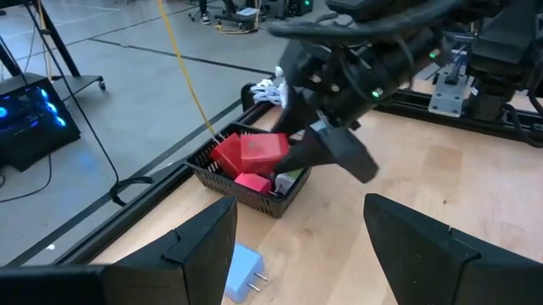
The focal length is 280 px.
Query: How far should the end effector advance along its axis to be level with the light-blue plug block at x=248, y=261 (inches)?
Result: 5.0 inches
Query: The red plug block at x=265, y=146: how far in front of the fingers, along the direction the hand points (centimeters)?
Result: 21.2 centimeters
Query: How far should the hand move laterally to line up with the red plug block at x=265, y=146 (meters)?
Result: 0.021 meters to the left
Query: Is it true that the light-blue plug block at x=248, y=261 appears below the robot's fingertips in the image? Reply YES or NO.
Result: YES
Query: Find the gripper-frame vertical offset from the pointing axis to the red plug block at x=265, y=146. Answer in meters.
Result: 0.046 meters down
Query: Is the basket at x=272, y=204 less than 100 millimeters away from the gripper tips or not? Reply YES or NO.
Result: NO
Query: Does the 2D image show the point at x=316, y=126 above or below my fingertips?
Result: Above
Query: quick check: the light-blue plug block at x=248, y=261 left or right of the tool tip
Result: Left
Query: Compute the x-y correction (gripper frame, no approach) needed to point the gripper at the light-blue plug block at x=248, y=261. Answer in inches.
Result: 1.4 inches to the left and 5.5 inches down
